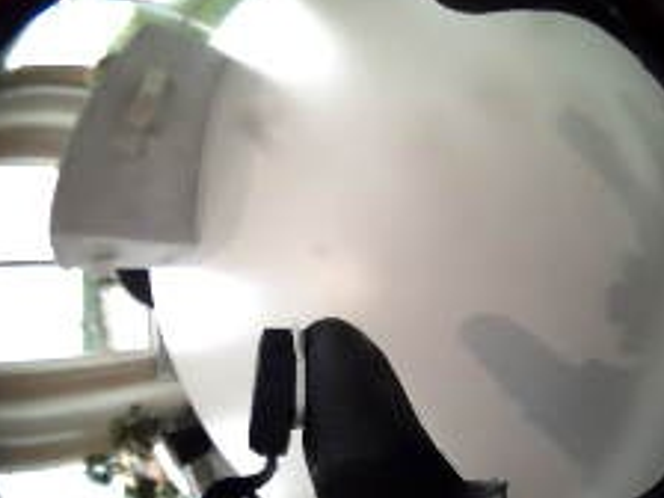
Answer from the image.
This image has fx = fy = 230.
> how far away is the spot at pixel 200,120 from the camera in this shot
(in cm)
about 22.4 centimetres
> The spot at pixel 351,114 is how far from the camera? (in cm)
about 11.8 centimetres
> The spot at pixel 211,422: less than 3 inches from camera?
nope
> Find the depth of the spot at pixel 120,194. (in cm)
about 14.7 centimetres
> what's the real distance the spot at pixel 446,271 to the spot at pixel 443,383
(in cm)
about 4.4 centimetres
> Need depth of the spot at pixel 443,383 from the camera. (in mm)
about 77 millimetres
